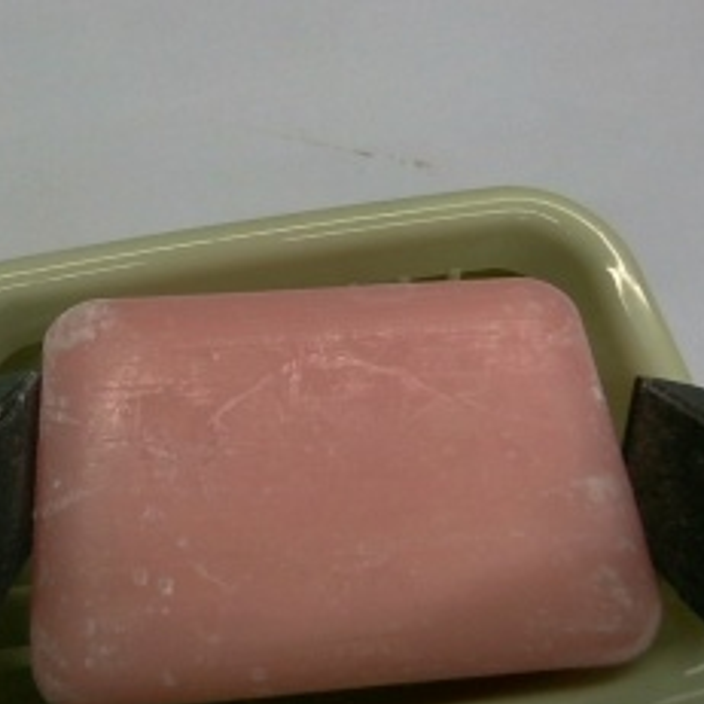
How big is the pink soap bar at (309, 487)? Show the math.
Physical span: about 7.1 cm
Endpoints: (37, 513), (620, 458)
Span in the image = sqrt((620 - 37)^2 + (513 - 458)^2) = 586 px
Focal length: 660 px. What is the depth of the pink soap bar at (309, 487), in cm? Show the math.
Distance = focal length * physical span / span in the image = 660 * 7.1 / 586 = 8.0 cm
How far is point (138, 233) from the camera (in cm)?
14.7
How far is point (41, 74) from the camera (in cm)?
16.4
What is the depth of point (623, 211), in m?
0.15
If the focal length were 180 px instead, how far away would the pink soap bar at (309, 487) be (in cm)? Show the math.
Distance = focal length * physical span / span in the image = 180 * 7.1 / 586 = 2.2 cm
